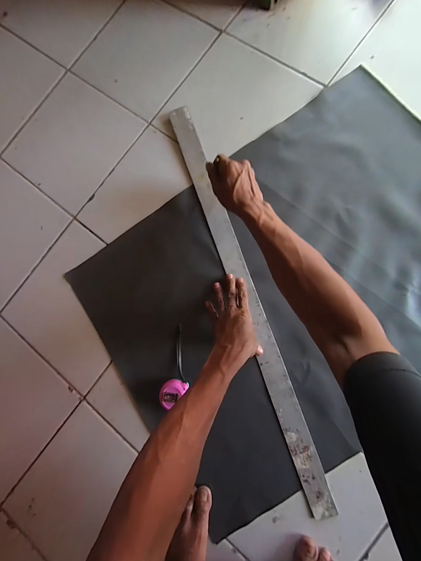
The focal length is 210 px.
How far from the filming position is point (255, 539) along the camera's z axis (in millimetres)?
405

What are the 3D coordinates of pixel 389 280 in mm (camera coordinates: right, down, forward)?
(362, -1, 432)

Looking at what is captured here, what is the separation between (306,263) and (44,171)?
0.655 metres

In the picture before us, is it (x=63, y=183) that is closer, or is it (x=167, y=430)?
(x=167, y=430)

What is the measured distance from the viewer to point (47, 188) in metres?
0.539

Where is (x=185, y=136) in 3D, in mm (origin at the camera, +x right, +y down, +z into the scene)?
(-59, -341, 505)

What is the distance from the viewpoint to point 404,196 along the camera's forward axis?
442 millimetres

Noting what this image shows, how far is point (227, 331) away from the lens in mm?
370

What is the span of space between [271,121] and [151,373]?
0.630 meters

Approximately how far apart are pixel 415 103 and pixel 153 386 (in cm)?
83.1

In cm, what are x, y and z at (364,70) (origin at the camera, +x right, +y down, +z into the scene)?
(34.7, -47.4, 48.1)

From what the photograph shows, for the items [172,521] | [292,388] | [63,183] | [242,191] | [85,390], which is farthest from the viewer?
[63,183]

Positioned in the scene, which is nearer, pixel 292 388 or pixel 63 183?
pixel 292 388

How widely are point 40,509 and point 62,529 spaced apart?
0.064 m

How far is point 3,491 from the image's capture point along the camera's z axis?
0.469 meters

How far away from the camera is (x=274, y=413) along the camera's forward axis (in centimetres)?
42.9

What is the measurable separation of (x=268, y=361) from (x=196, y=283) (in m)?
0.222

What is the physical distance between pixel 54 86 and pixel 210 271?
65.0cm

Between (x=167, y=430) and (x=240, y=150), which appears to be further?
(x=240, y=150)

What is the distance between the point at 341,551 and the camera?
388mm

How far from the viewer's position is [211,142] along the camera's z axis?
50.2 cm

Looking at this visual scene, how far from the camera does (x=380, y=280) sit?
43.4cm

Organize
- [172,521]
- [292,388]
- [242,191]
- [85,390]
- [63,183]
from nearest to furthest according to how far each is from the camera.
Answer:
[172,521] < [242,191] < [292,388] < [85,390] < [63,183]
